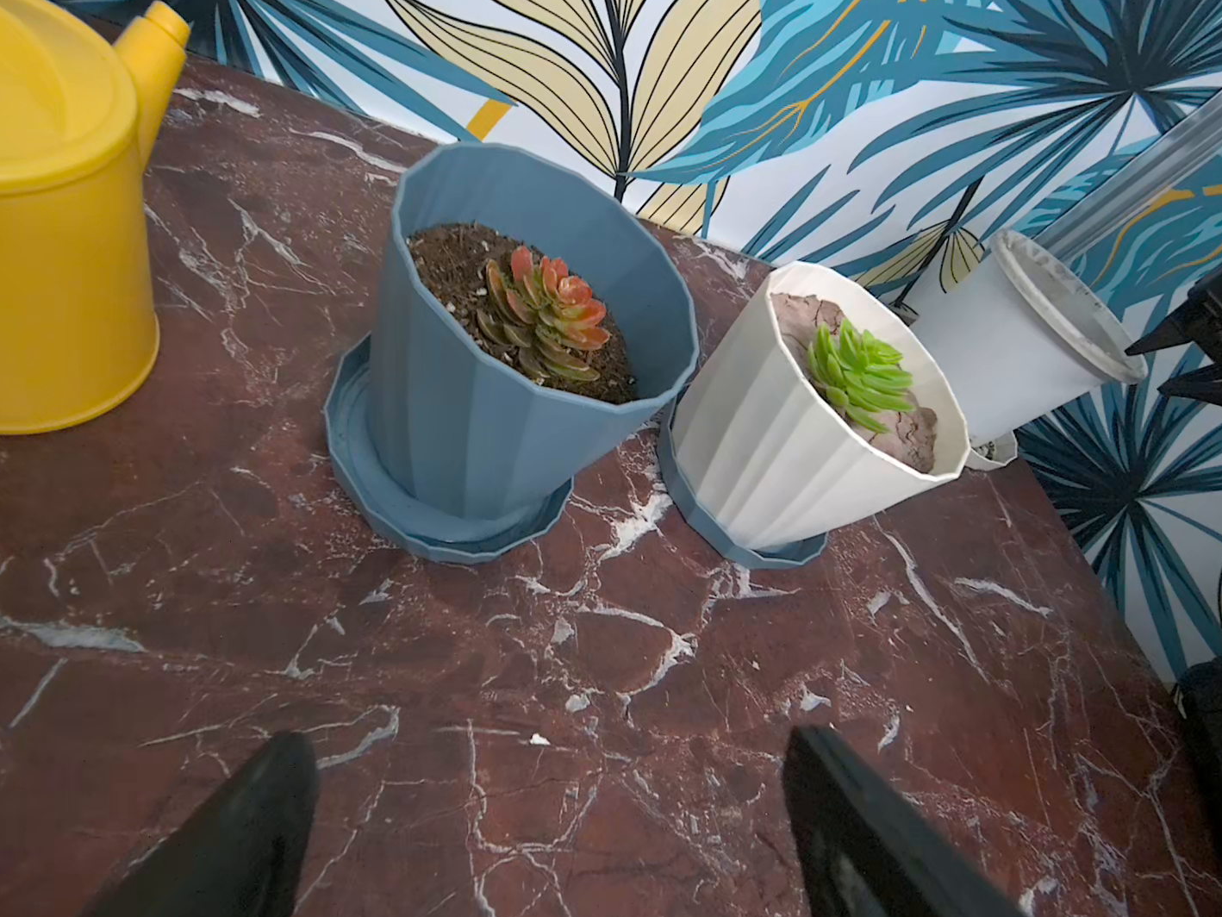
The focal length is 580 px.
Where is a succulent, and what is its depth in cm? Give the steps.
Location: (542, 320)
Edge pixels: (488, 260), (580, 354)
Size in the image = √((580 - 488)² + (354 - 260)²) = 132 px
Real size ≈ 5.7 cm
Distance from the camera = focal length · real size / size in the image = 580 · 5.7 / 132 = 25.0 cm
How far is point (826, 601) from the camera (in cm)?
38.9
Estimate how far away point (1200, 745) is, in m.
0.48
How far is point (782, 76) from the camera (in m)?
0.50
